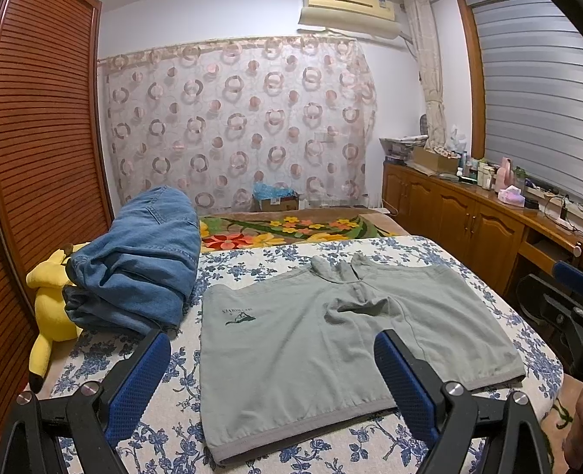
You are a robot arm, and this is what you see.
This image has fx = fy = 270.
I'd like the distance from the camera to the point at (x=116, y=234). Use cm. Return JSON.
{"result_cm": 32.0}

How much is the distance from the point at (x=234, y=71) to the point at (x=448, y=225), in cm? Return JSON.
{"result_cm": 190.4}

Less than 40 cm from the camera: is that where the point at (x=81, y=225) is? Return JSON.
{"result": false}

